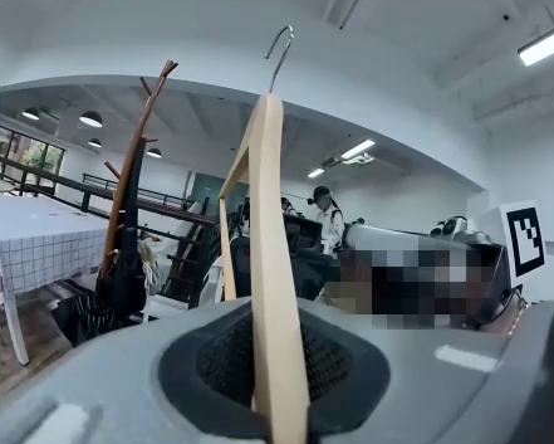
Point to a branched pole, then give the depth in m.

(119, 203), 0.6 metres

